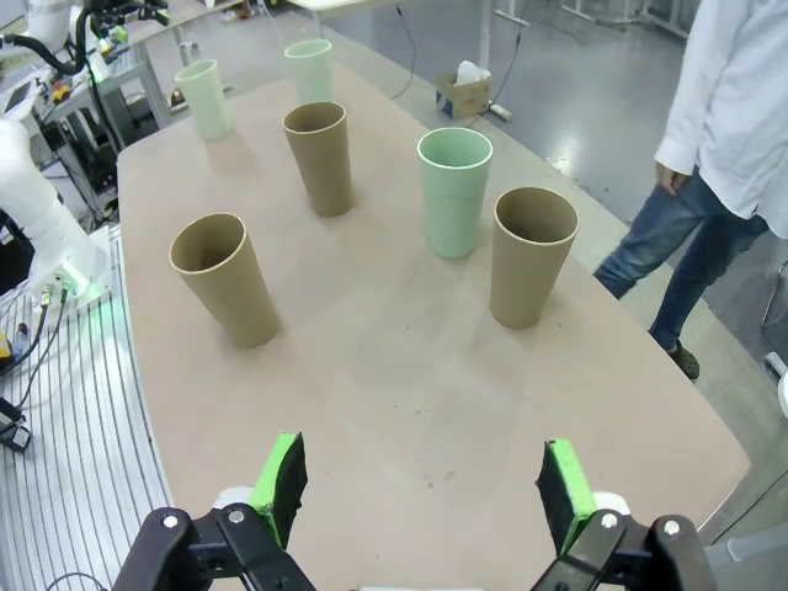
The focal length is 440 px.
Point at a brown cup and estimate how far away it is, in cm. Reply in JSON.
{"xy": [532, 255], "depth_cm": 40.3}
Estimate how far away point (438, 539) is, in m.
0.390
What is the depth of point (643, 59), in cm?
301.9
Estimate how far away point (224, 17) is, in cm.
465.2
